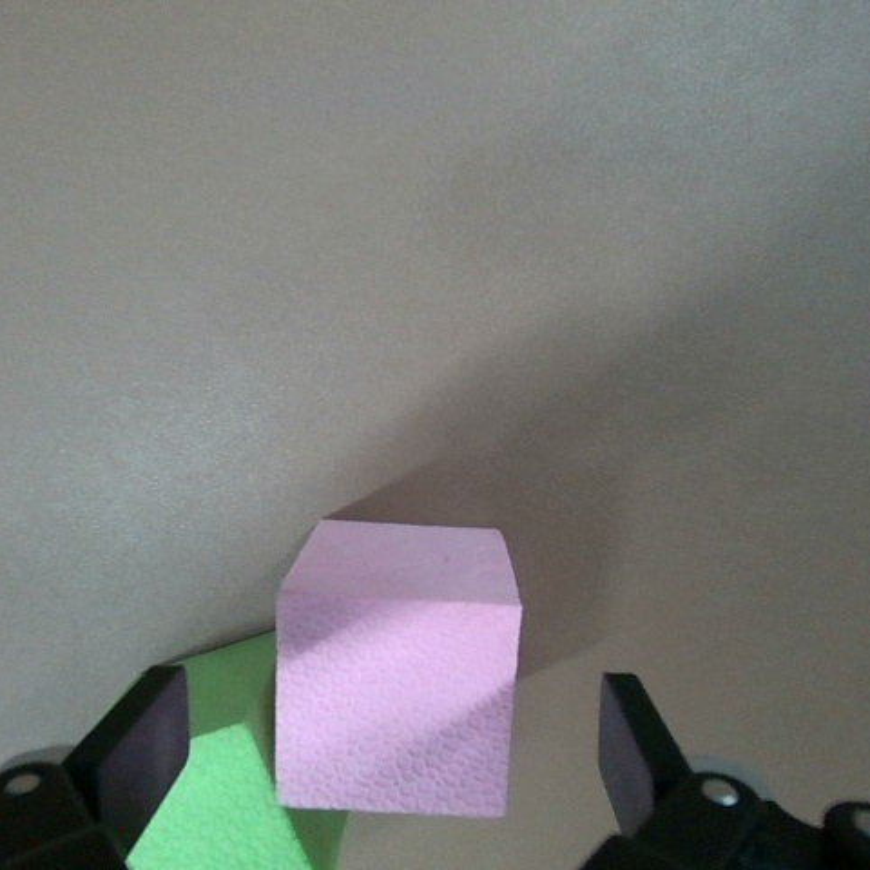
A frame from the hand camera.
Give the depth of the pink block @ 399,617 relative to the camera.

approximately 0.172 meters

Measure the width of the pink block @ 399,617 from the image.

approximately 0.059 meters

So how far away from us is the green block @ 222,820 in this picture?

approximately 0.189 meters

